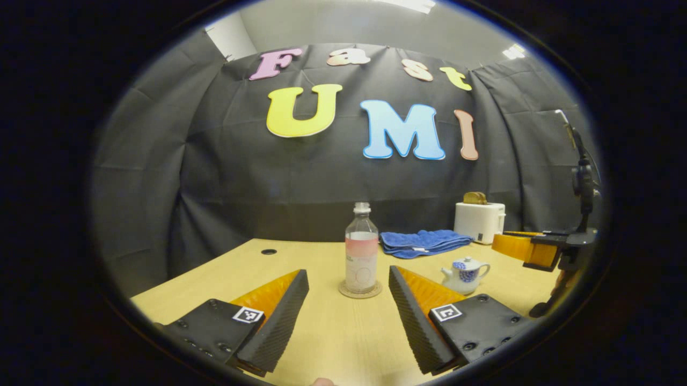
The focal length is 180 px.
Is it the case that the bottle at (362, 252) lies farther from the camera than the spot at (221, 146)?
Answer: No
